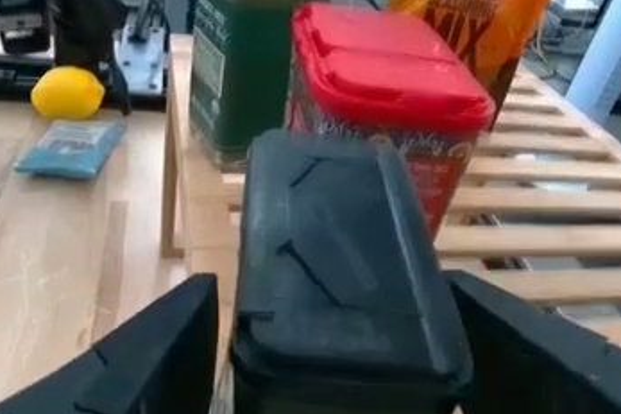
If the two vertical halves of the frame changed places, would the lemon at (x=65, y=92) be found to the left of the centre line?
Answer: no
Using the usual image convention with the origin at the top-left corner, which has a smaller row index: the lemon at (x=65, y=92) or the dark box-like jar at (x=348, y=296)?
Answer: the lemon
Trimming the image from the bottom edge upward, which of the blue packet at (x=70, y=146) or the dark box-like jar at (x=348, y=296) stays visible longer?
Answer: the blue packet
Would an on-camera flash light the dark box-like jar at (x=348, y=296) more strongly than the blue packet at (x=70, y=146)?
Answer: yes
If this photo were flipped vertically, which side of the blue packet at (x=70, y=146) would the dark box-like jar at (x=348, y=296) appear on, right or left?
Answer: right
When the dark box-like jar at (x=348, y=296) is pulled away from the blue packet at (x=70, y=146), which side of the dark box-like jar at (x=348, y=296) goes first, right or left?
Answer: right
